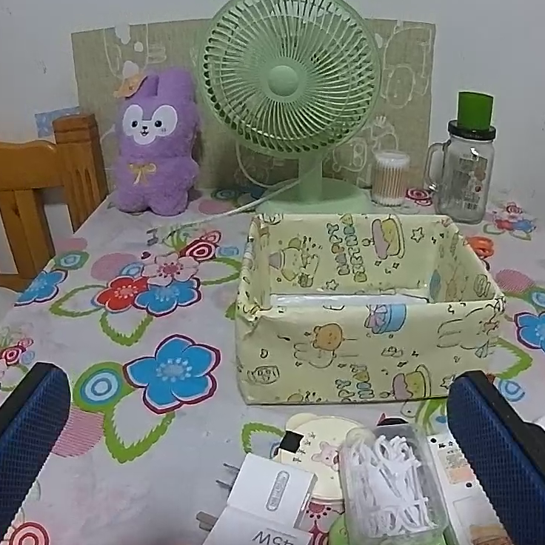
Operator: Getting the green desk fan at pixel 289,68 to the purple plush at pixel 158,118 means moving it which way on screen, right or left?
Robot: left
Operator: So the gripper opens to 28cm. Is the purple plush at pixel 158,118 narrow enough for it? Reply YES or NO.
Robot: YES
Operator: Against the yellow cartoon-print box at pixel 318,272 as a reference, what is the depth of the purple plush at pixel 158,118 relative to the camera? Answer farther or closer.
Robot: farther
